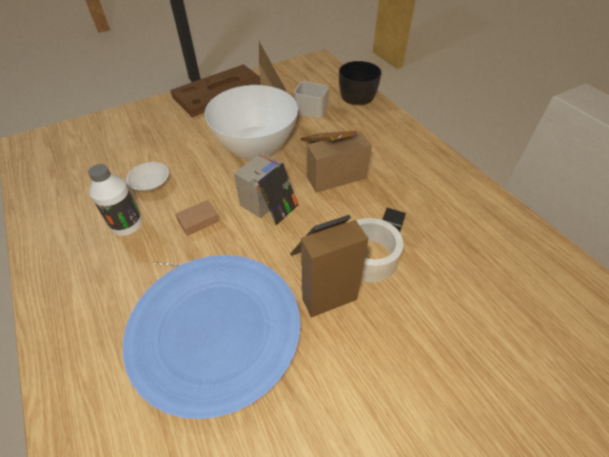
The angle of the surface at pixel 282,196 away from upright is 21°.
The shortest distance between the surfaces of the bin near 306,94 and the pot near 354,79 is 41 mm.
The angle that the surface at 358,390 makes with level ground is 0°.
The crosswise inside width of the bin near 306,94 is 55 mm.
